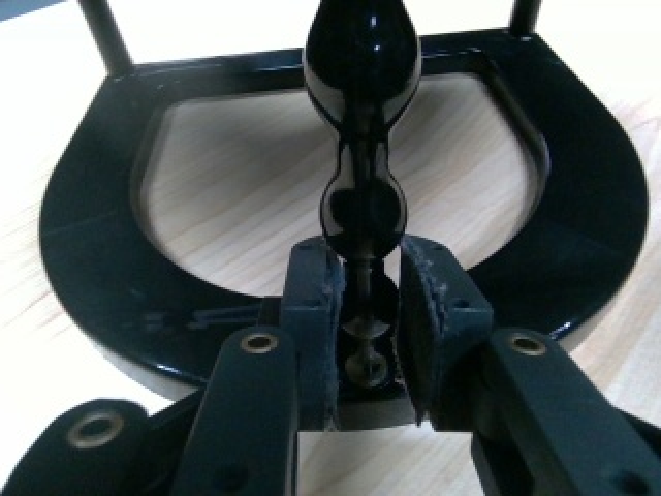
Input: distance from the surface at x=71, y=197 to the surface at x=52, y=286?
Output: 2.0 inches.
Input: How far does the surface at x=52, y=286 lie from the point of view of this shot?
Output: 6.0 inches.
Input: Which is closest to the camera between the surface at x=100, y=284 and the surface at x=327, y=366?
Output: The surface at x=327, y=366.
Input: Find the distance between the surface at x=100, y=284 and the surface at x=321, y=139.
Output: 5.2 inches.
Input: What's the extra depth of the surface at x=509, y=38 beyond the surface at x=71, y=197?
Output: 3.3 inches.
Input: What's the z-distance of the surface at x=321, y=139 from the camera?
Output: 9.4 inches.
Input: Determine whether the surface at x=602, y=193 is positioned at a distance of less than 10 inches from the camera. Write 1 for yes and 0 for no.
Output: 1
